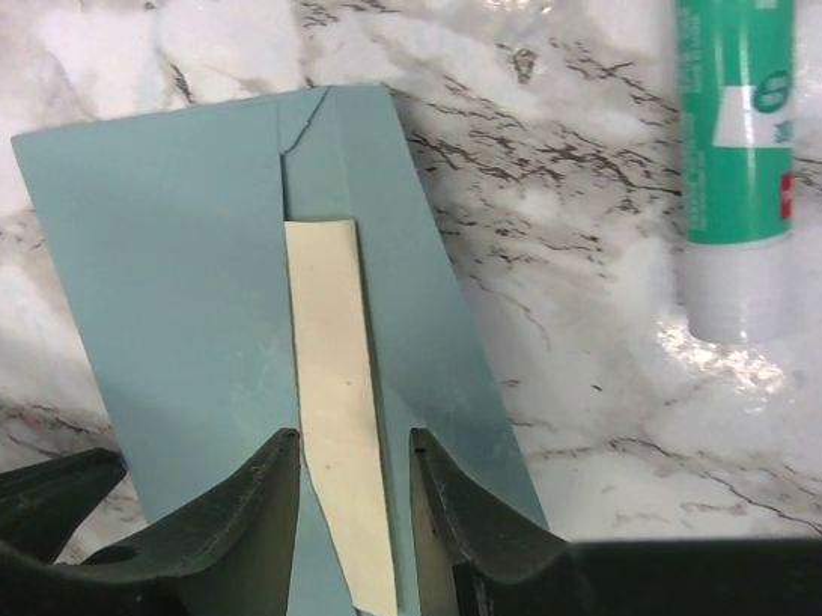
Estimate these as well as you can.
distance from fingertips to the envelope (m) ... 0.092
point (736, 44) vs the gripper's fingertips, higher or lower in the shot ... higher
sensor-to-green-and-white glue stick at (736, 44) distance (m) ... 0.104
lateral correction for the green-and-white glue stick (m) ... right: 0.070
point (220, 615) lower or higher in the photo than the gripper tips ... lower
